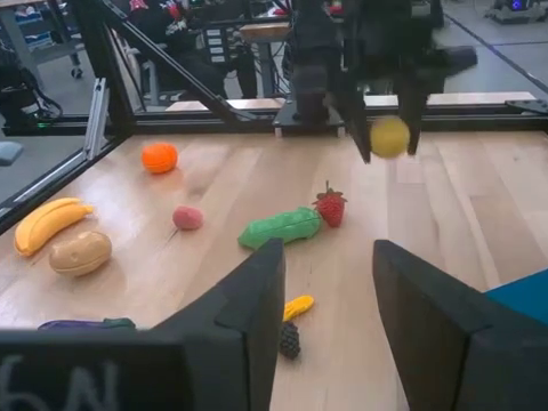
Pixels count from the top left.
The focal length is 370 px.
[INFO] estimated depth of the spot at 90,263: 38.6 cm
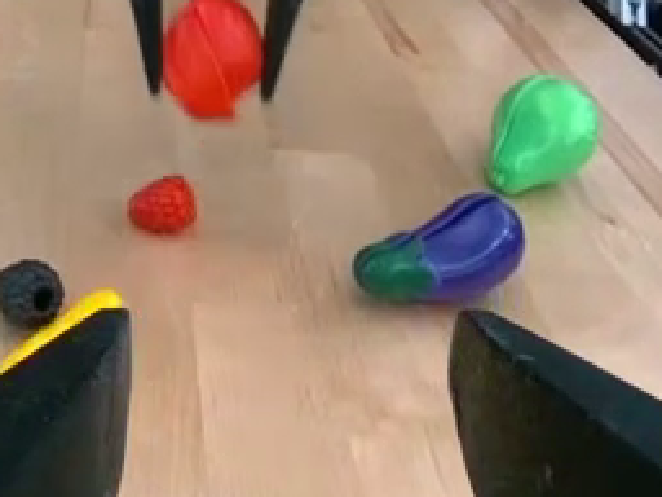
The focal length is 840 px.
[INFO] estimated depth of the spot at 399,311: 32.9 cm
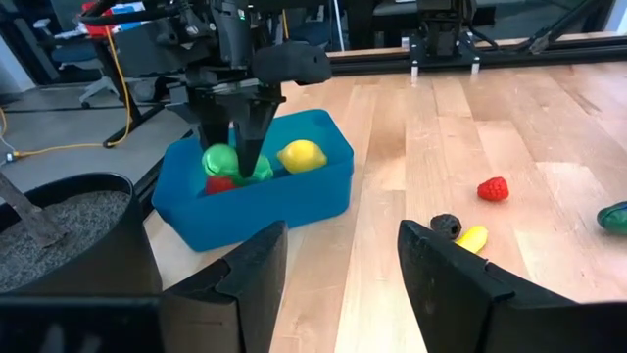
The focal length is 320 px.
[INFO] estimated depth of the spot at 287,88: 62.5 cm
